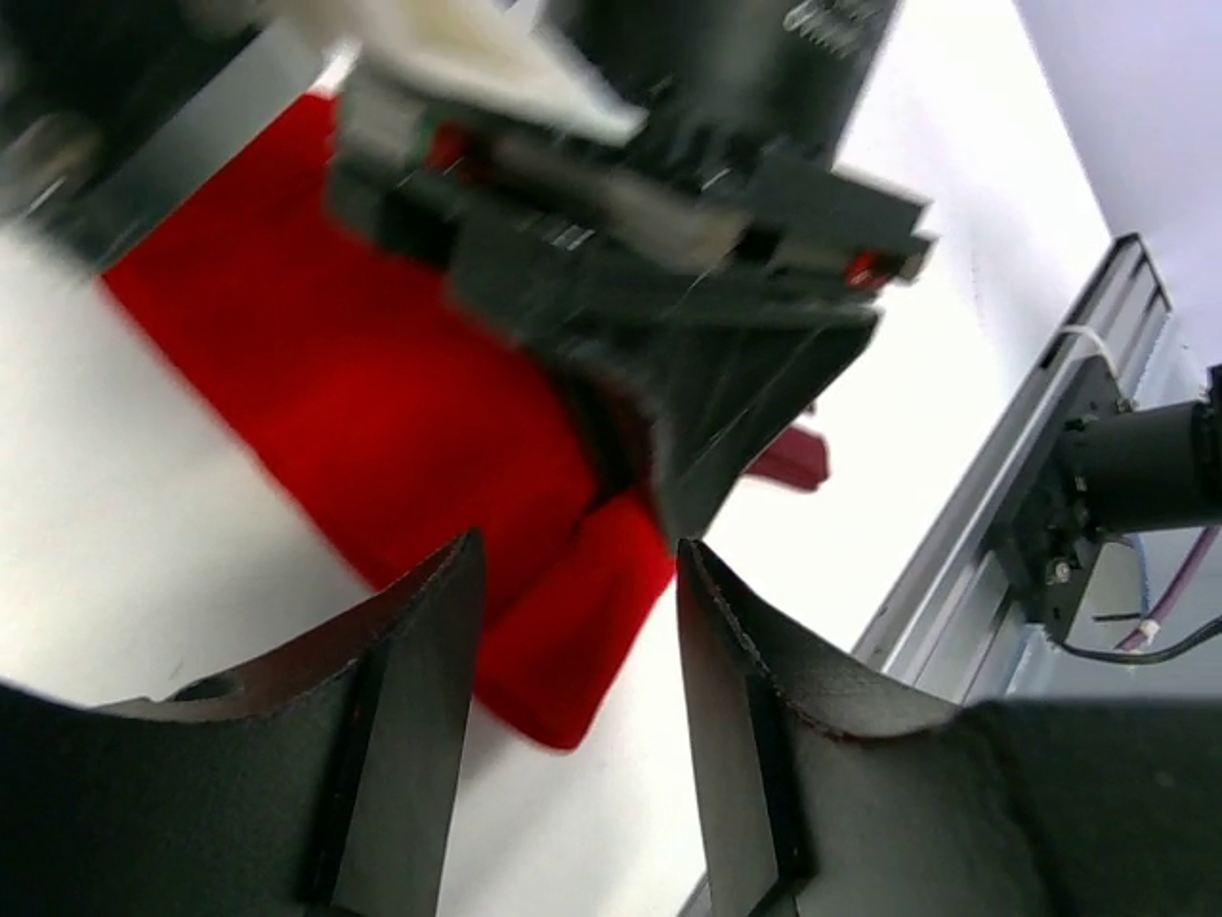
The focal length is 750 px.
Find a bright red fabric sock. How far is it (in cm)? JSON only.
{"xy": [409, 430], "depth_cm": 18.3}
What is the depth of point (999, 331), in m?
0.41
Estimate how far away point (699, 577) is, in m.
0.12
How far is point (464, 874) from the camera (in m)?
0.17
